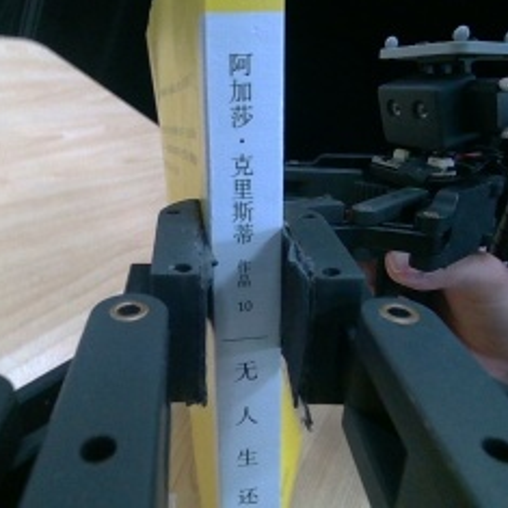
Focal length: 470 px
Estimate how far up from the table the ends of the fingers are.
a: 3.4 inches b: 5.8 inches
b: 5.8 inches
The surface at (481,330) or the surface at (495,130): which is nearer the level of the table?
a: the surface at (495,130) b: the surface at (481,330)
b: the surface at (481,330)
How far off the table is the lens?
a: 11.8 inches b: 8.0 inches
b: 8.0 inches
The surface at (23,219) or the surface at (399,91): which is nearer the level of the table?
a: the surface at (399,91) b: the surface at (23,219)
b: the surface at (23,219)
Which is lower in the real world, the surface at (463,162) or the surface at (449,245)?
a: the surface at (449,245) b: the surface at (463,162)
a: the surface at (449,245)
